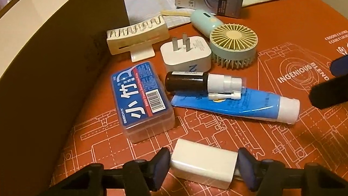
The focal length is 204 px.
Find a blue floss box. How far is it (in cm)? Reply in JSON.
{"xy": [140, 98], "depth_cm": 19.7}
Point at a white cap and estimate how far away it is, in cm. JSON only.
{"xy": [219, 83], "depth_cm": 21.5}
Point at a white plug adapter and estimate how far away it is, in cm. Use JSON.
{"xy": [185, 55], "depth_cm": 23.5}
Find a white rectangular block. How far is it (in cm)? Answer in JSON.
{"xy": [205, 166], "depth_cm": 14.4}
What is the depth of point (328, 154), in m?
0.191
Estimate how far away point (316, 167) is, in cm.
8.4
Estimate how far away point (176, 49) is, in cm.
24.1
